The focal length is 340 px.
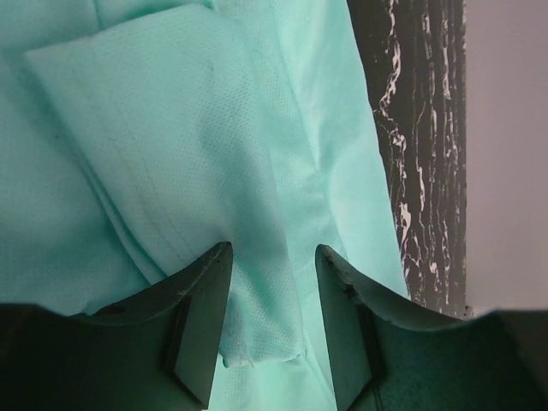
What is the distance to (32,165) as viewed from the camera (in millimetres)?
98

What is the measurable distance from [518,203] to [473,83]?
210 millimetres

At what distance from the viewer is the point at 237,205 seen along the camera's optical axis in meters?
0.138

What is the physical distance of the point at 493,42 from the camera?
1.529 feet

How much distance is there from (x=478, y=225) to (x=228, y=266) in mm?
597

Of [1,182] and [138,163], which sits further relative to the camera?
[138,163]

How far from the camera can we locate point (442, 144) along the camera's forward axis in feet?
1.345

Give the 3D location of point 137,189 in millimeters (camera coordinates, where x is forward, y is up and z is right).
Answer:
(116, 7, -48)

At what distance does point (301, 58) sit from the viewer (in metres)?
0.176

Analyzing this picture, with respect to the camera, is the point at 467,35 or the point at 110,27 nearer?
the point at 110,27

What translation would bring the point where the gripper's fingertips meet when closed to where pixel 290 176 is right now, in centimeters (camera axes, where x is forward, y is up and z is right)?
(2.4, 3.6, 1.0)

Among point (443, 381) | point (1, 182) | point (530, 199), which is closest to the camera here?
point (443, 381)

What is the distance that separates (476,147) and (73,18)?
23.06 inches

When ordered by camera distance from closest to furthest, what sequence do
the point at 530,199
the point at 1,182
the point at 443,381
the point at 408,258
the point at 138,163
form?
the point at 443,381, the point at 1,182, the point at 138,163, the point at 408,258, the point at 530,199

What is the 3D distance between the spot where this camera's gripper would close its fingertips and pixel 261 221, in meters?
0.016

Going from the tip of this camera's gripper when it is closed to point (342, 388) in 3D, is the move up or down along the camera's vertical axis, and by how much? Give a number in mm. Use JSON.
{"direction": "down", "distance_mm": 32}

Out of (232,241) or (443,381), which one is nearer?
(443,381)

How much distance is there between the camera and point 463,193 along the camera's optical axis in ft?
1.728

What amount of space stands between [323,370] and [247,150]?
0.501 ft

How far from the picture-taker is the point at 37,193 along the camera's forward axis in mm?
99

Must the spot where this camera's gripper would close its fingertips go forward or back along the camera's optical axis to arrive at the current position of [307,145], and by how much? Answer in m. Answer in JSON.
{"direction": "forward", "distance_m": 0.031}

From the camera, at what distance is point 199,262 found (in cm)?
11.4

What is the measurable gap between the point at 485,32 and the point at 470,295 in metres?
0.488

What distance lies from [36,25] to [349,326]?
0.121 metres

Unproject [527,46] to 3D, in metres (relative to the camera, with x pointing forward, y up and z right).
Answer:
(0.449, 0.220, 0.343)

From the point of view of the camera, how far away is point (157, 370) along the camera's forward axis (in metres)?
0.064

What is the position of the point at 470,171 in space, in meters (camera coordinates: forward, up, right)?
(0.556, 0.062, 0.328)
